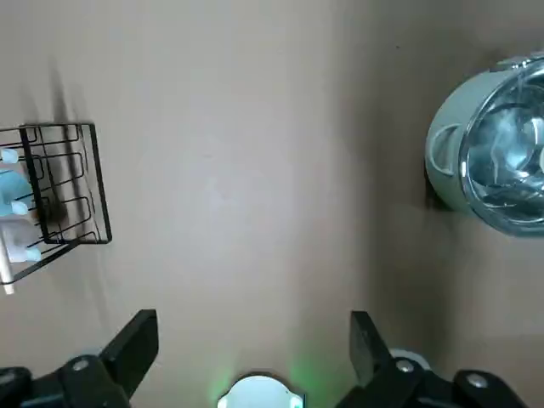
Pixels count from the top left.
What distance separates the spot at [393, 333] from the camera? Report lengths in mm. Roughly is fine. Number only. 676
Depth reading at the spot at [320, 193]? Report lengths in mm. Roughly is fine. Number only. 605
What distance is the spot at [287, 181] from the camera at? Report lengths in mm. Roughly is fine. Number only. 602
